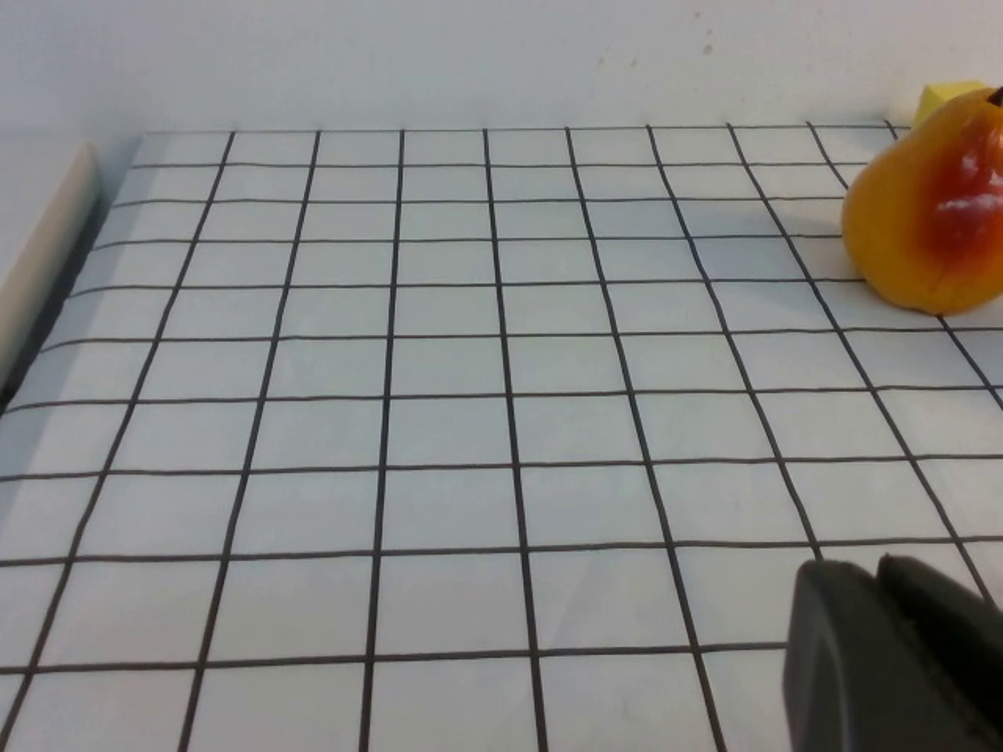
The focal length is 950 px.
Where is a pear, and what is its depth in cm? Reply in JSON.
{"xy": [936, 216], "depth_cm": 41.1}
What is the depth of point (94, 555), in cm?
33.6
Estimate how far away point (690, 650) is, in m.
0.30
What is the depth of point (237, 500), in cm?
35.6
